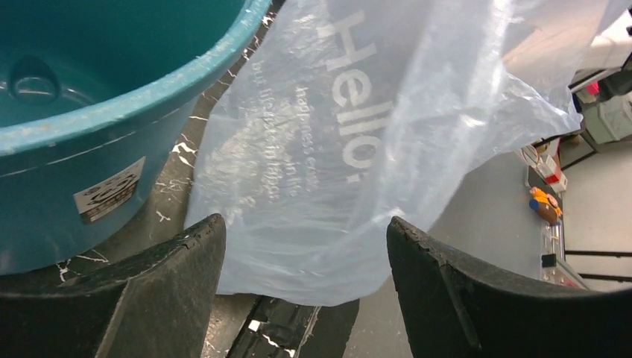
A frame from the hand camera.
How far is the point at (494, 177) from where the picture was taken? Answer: 69.5 centimetres
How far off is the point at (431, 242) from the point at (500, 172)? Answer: 72.1 centimetres
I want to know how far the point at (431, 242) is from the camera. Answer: 10.6 centimetres
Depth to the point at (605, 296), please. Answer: 4.2 centimetres
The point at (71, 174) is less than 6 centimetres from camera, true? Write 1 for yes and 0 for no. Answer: 0
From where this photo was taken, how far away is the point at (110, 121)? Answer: 7.5 centimetres
